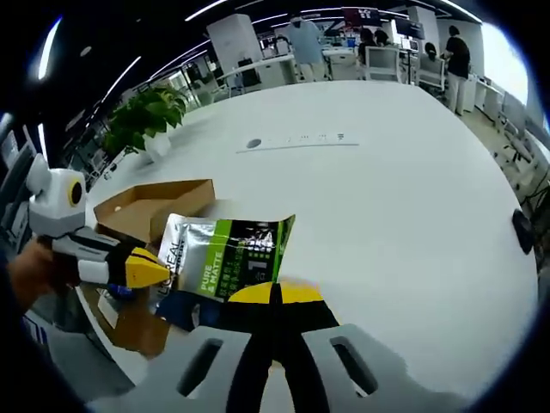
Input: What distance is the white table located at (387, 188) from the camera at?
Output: 9.9 inches.
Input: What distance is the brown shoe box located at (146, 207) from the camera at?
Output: 12.8 inches.
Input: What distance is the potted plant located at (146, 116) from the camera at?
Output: 17.9 inches.
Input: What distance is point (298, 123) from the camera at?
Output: 17.9 inches.
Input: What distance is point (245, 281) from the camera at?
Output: 5.6 inches.
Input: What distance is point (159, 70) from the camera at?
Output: 154.8 inches.
